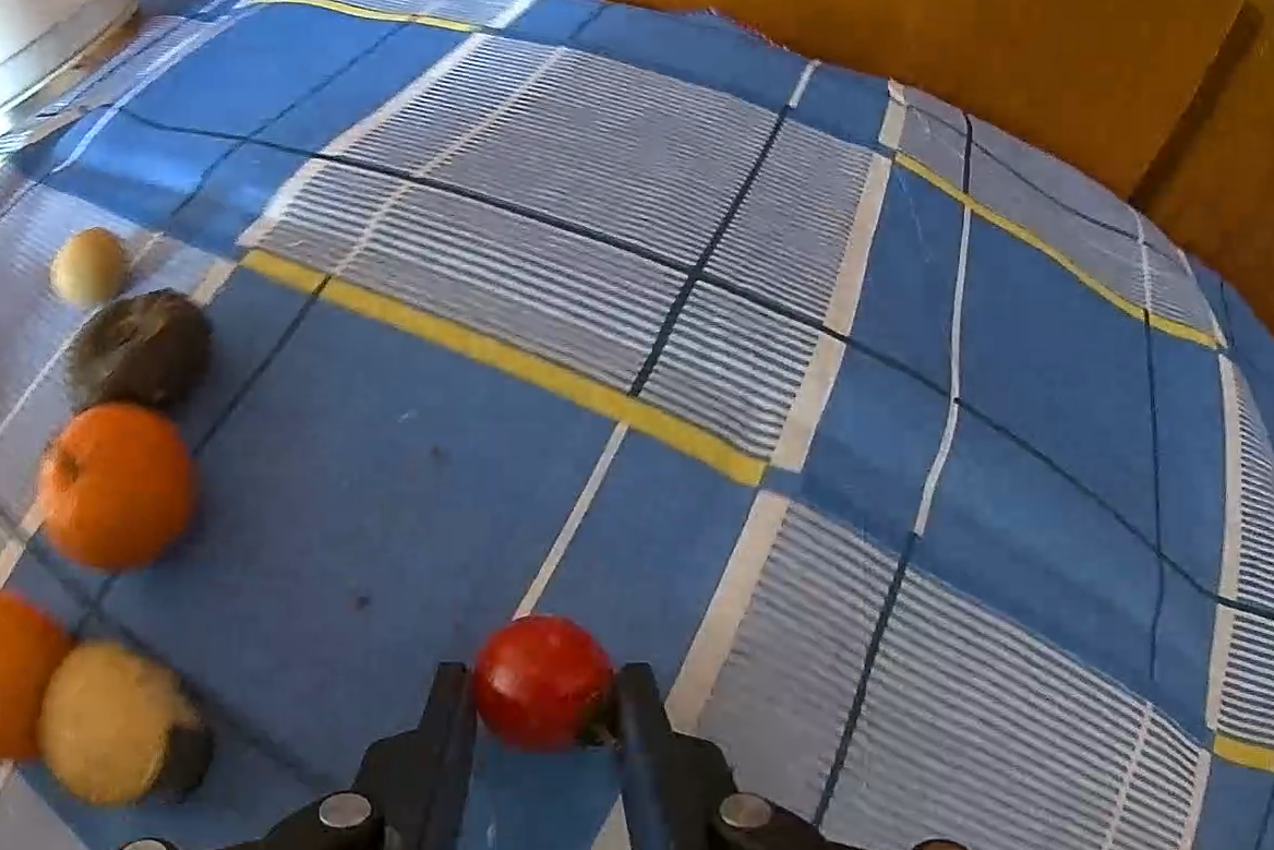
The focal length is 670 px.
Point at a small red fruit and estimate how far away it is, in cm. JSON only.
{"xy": [544, 679], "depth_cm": 10.8}
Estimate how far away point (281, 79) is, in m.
0.23
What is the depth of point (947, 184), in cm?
19.8
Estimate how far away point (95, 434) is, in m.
0.12
